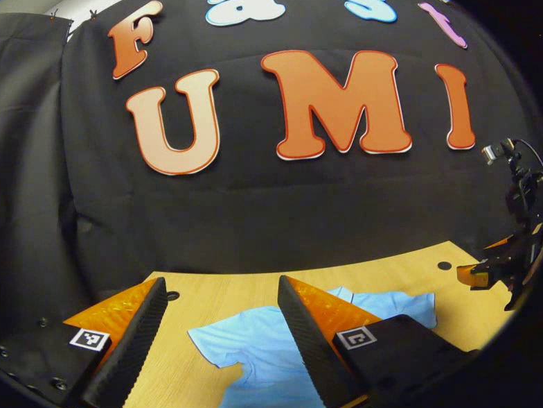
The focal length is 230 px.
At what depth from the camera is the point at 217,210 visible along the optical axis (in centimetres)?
63.2

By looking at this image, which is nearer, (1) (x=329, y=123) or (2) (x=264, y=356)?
(2) (x=264, y=356)

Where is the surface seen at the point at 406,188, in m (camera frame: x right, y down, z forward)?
(0.403, -0.045, 0.565)

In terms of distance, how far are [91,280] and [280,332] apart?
73.4 cm

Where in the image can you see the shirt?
(264,370)

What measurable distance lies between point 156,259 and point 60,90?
953 millimetres

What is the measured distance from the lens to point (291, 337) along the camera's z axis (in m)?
0.396

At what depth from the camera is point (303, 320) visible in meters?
0.105

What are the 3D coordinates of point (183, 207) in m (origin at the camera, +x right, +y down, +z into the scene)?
(-0.267, 0.012, 0.636)

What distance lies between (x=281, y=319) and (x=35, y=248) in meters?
0.815

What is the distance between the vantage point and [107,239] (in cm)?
62.3

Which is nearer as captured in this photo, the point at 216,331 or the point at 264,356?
the point at 264,356

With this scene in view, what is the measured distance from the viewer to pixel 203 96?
1.723ft

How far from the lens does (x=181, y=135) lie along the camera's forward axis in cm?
56.8

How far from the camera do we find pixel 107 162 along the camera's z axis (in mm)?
604

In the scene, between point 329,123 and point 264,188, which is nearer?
point 329,123

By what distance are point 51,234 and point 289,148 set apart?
33.50 inches

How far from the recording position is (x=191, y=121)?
1.816 ft

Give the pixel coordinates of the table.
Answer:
[167, 384]
